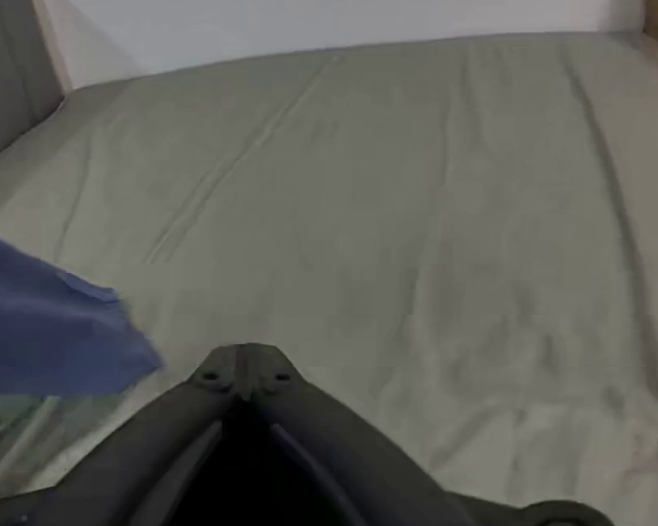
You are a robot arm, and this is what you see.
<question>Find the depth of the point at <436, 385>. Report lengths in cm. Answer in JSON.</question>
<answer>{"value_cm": 34.4}</answer>
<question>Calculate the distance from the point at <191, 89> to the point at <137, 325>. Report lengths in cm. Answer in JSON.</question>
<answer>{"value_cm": 63.0}</answer>
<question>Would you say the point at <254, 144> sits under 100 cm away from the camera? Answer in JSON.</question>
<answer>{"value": true}</answer>
